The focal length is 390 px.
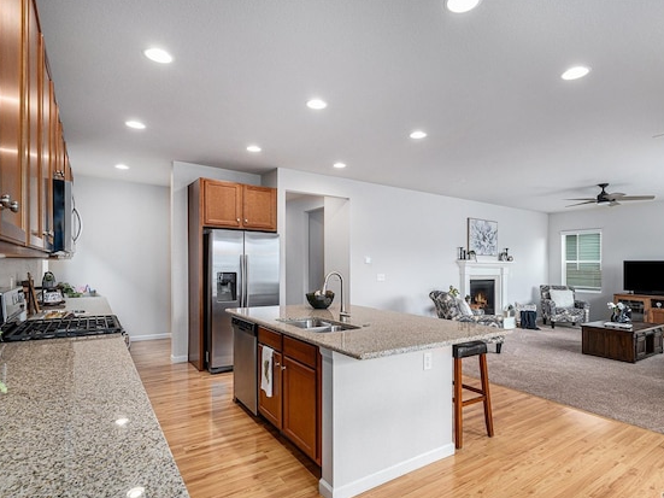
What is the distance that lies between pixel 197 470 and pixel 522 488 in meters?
2.02

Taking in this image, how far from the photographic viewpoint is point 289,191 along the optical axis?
18.3 feet

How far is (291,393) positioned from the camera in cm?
274

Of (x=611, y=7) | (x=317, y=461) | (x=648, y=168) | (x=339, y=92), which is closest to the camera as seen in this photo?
(x=611, y=7)

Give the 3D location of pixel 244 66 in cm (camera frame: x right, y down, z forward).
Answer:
(-58, -120, 263)

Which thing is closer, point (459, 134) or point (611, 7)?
point (611, 7)

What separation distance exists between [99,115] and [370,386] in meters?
3.29

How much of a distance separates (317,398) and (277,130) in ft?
8.46

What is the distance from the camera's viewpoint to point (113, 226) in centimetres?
649

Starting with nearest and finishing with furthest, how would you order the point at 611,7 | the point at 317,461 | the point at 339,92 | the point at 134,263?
1. the point at 611,7
2. the point at 317,461
3. the point at 339,92
4. the point at 134,263

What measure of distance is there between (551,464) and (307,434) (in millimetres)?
1640

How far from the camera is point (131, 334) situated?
21.6 ft

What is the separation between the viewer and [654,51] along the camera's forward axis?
7.41 feet

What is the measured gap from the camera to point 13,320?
8.49 ft

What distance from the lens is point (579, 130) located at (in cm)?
366

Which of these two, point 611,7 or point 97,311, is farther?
point 97,311

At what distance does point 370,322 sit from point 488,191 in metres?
4.91

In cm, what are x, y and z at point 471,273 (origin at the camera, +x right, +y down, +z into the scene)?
(284, 49, 779)

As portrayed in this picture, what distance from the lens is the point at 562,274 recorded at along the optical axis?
915 centimetres

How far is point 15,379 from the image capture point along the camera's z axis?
4.84 ft

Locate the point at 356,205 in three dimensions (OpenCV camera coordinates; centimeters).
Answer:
(40, -69, 624)

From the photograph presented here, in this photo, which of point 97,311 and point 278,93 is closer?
point 278,93

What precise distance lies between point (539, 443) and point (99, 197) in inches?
263
